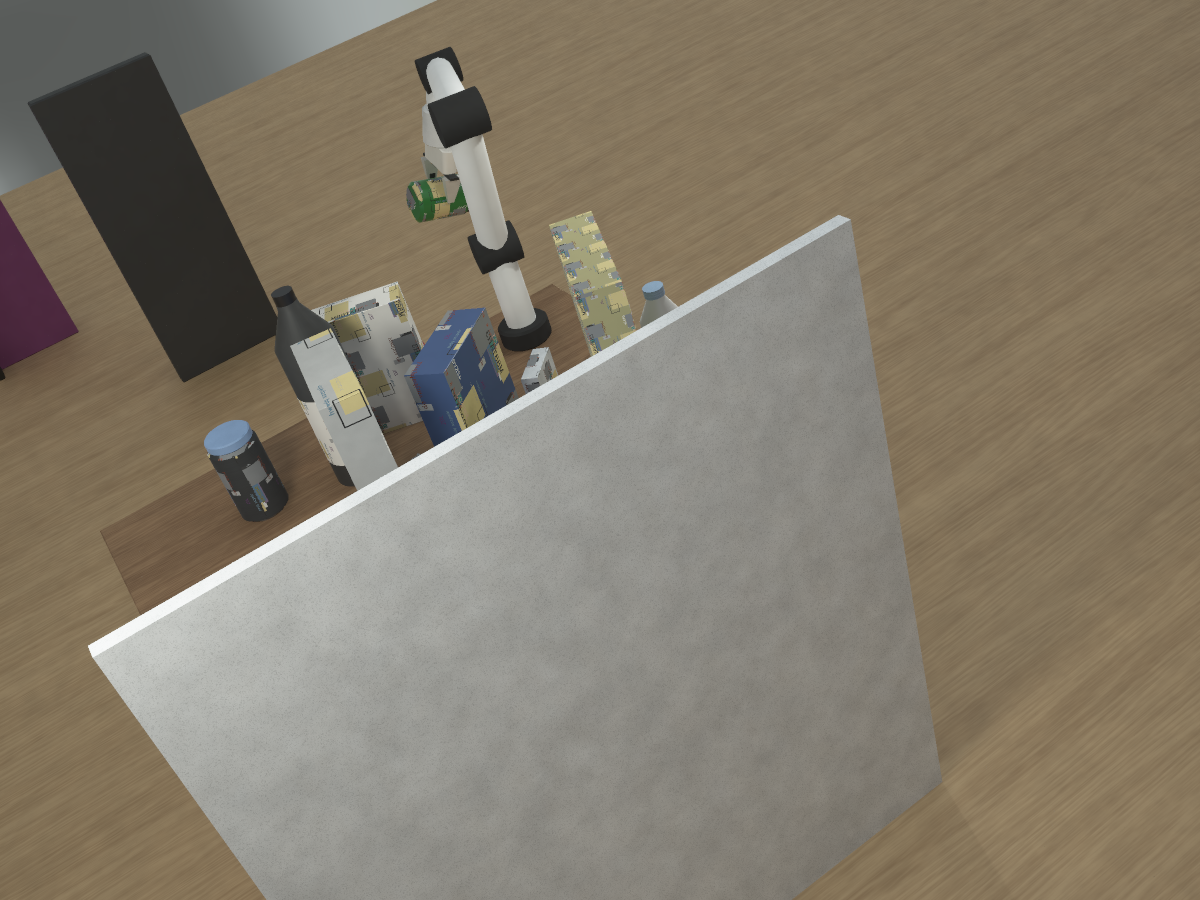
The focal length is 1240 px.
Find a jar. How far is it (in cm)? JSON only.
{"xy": [246, 471], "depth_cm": 177.2}
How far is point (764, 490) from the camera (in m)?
1.433
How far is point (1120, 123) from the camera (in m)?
3.389
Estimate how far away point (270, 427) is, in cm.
329.5
